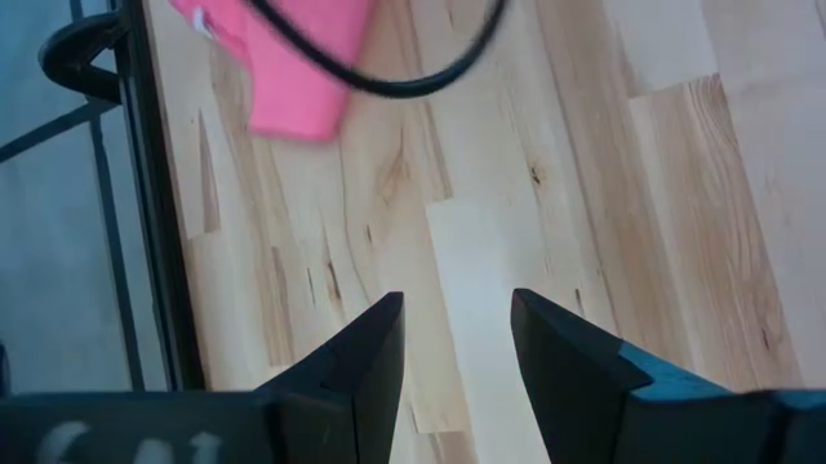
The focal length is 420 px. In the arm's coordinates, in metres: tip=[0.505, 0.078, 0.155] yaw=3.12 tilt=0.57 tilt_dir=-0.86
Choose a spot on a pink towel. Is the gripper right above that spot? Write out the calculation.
Pink towel: at (300, 97)
Spot straight below the gripper: (537, 283)
Gap right in the picture ~ -0.163 m
Gap up in the picture ~ 0.134 m
Picture right, in the arm's axes = (cos(yaw), sin(yaw)) = (cos(3.12), sin(3.12)) = (-1.000, 0.022)
Picture up, in the arm's axes = (-sin(yaw), cos(yaw)) = (-0.022, -1.000)
Move = gap right * picture right + gap up * picture up = -0.163 * (-1.000, 0.022) + 0.134 * (-0.022, -1.000) = (0.160, -0.138) m
New position = tip + move = (0.505, 0.078) + (0.160, -0.138) = (0.665, -0.060) m
Distance to move = sqrt(0.160**2 + (-0.138)**2) = 0.211 m
Lined up (within 0.02 m)? 0.211 >= 0.02, so no
